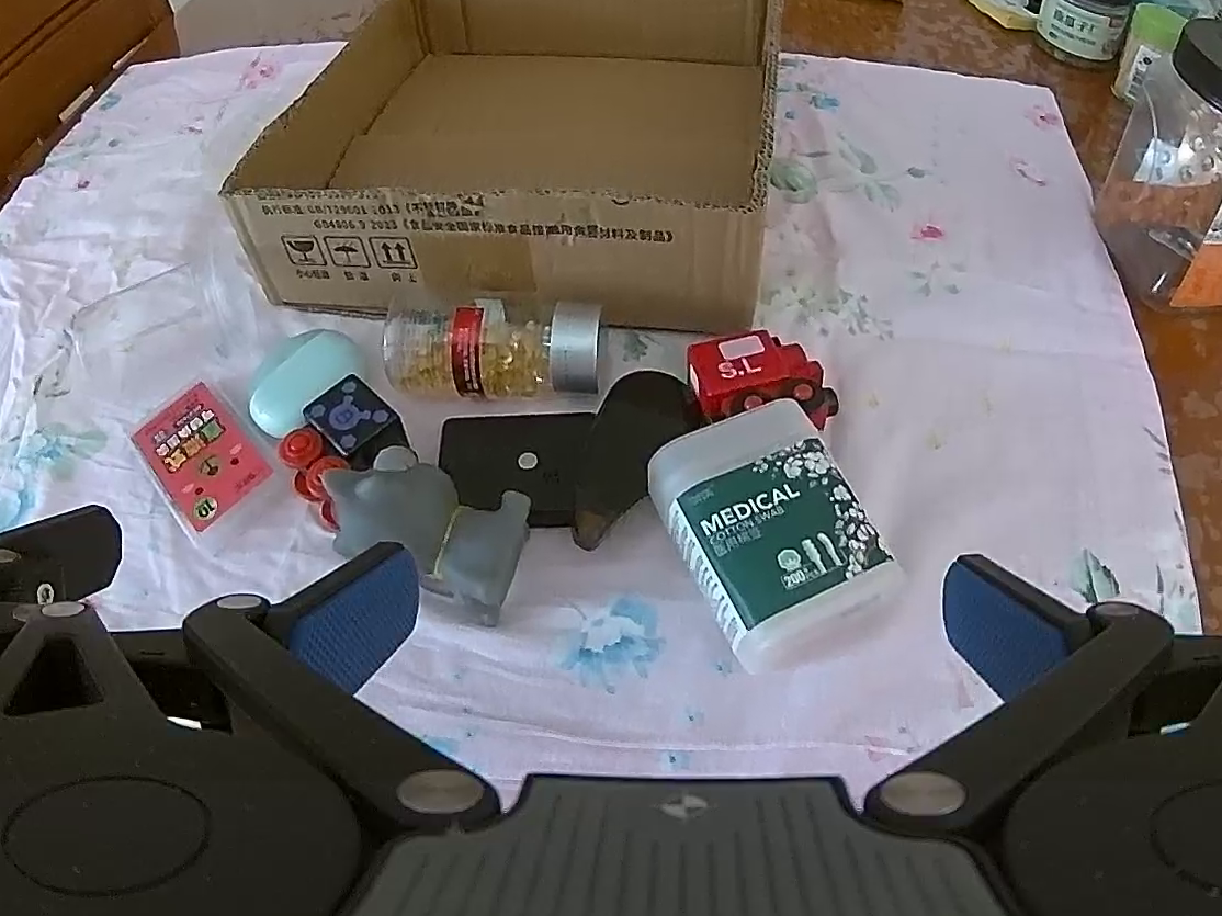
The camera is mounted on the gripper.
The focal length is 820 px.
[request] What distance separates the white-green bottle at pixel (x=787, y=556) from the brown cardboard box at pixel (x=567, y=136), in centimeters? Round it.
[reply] 29 centimeters.
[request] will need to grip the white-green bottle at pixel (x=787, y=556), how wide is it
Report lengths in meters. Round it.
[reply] 0.06 meters.
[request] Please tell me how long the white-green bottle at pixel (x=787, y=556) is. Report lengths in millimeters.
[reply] 94 millimeters.
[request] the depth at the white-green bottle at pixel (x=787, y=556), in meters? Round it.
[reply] 0.26 meters.
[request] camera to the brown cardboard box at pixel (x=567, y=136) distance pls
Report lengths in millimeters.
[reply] 458 millimeters.
